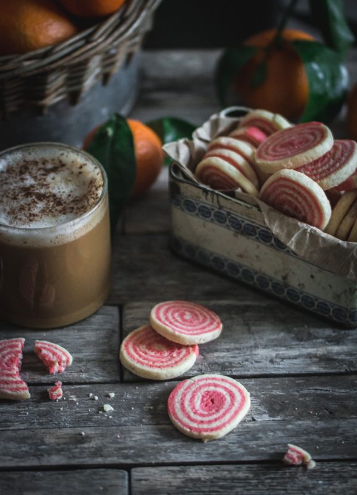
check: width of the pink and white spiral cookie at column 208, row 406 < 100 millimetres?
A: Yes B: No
A
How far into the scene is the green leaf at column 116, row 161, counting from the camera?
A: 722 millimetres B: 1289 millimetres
A
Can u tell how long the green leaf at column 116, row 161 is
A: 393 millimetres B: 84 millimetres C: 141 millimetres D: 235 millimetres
B
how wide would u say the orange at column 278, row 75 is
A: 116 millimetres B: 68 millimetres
B
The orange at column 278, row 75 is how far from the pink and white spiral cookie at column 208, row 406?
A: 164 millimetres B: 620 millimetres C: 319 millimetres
C
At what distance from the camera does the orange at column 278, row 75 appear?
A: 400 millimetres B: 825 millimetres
B
